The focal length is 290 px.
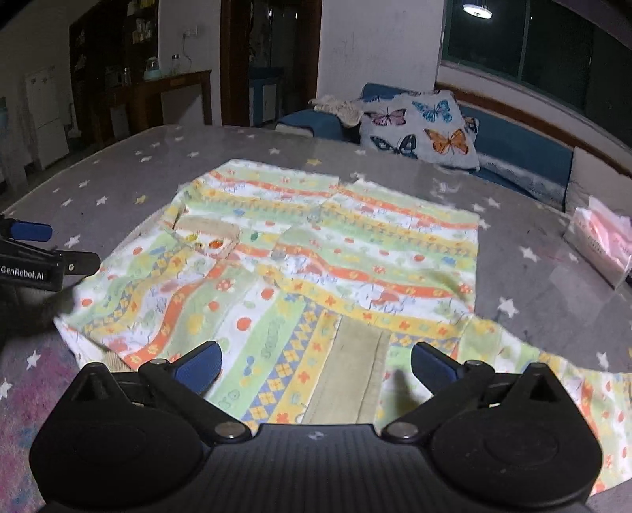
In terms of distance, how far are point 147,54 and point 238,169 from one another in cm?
318.4

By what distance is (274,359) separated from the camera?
0.516 feet

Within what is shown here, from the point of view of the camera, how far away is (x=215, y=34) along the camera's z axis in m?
1.695

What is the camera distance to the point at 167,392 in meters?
0.068

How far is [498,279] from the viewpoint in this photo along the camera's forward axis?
24.3 cm

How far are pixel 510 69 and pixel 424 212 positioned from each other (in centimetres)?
246.9

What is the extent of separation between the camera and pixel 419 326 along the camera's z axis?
0.190 m

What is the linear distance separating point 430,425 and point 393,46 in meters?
2.023

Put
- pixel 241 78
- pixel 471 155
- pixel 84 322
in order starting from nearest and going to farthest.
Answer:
pixel 84 322 → pixel 471 155 → pixel 241 78

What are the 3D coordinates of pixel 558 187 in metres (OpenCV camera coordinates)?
(1.462, -0.520, 1.267)

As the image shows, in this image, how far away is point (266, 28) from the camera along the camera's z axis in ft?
9.312

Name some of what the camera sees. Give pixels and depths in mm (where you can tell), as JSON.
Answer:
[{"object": "butterfly pillow", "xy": [423, 130], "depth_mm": 1257}, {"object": "patterned garment", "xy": [316, 261], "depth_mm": 241}, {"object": "tissue pack", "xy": [604, 245]}]

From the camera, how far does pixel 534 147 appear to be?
4.126 feet

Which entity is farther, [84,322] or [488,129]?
[488,129]

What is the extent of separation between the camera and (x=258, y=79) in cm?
259.3

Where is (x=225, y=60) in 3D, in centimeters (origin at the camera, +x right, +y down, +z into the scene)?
(-72.8, -171.3, 183.7)

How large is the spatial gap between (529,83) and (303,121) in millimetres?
2028

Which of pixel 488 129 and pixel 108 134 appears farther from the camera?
pixel 108 134
